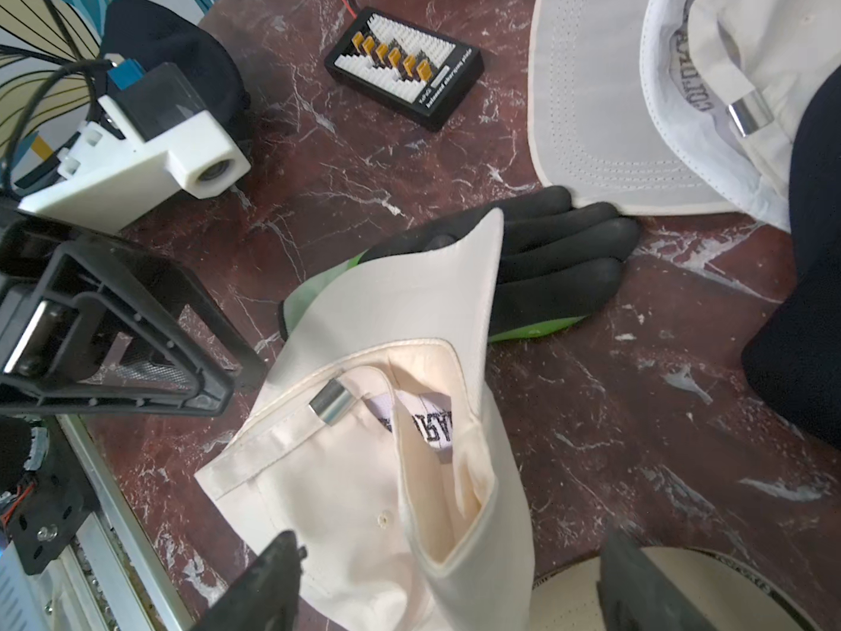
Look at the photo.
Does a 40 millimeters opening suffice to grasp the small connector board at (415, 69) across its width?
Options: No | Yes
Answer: No
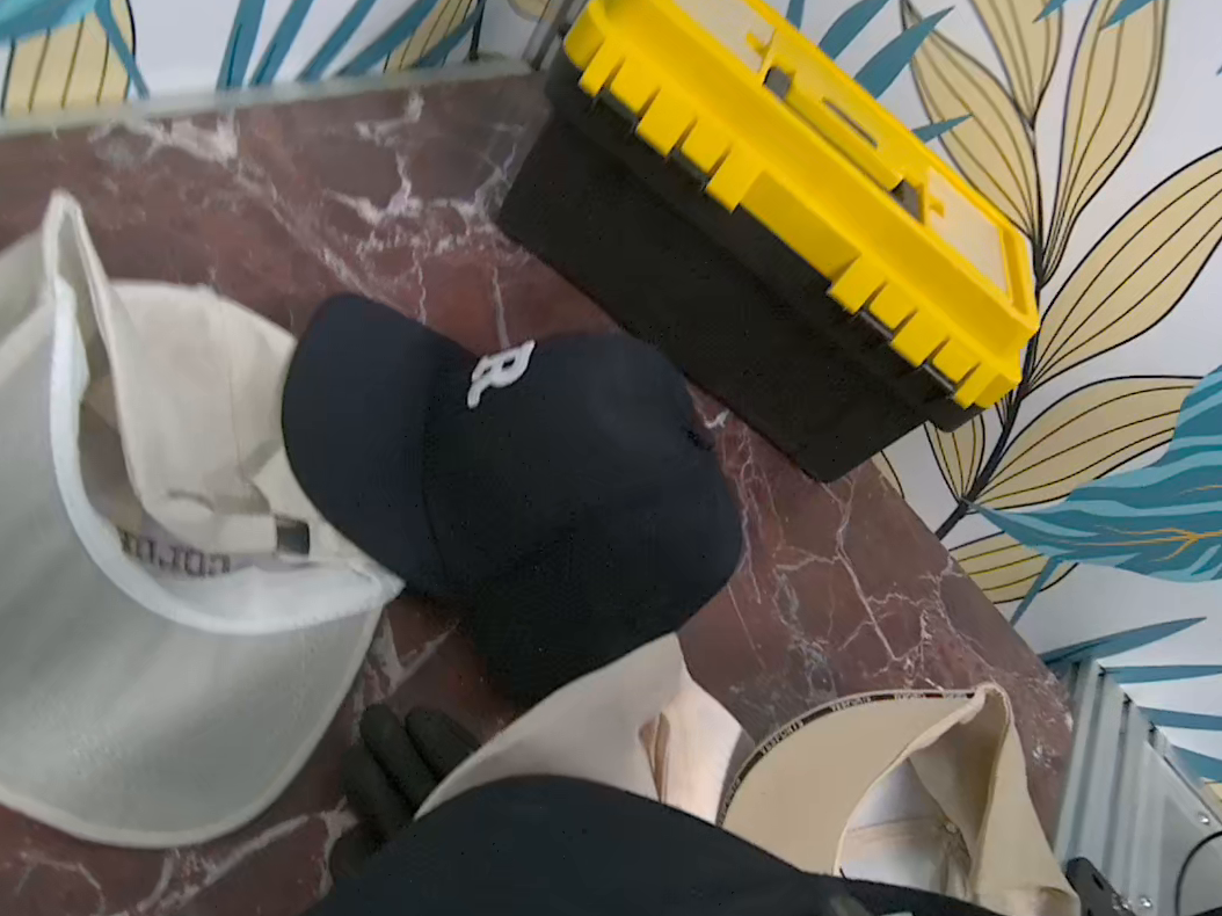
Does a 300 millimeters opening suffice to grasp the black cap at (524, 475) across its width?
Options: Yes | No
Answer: Yes
